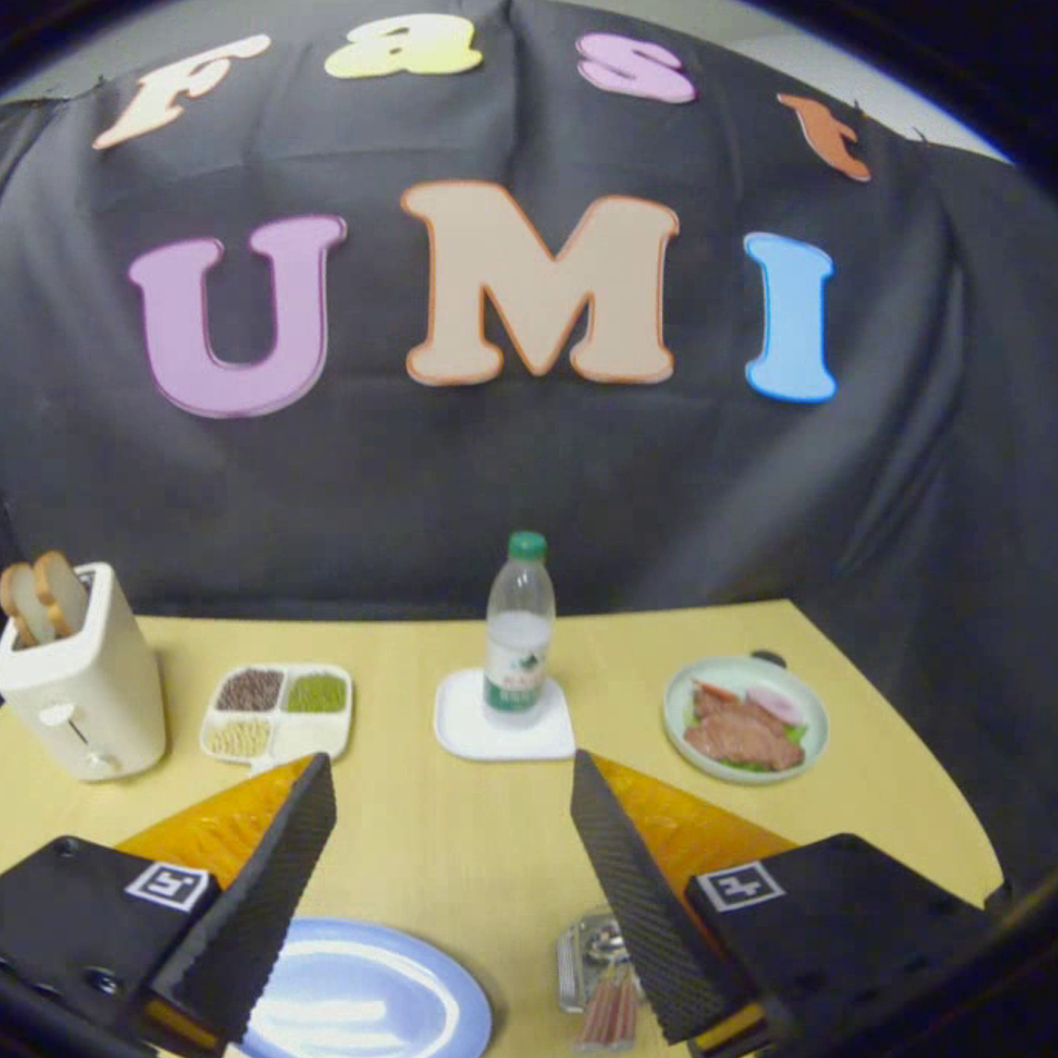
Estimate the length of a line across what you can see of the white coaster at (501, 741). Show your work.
Real size ≈ 13.5 cm
Edge pixels: (435, 715), (569, 715)
Size in the image = 569 − 435 = 134 px
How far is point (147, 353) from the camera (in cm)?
49.5
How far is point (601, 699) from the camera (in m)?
0.514
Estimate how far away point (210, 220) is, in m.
0.408
